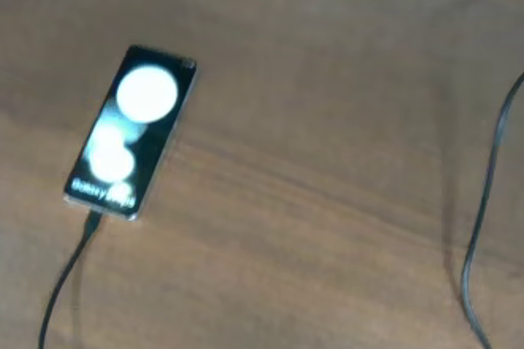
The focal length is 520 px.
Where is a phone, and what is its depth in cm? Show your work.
Pixel: (149, 91)
Edge pixels: (98, 117), (166, 145)
Span in pixels = sqrt((166 - 98)^2 + (145 - 117)^2) = 74 px
True span ≈ 6.9 cm
Depth = focal length * true span / span in pixels = 520 * 6.9 / 74 = 48.5 cm
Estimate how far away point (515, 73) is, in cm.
49.5
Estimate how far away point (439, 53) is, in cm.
50.1
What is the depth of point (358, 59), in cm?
49.9
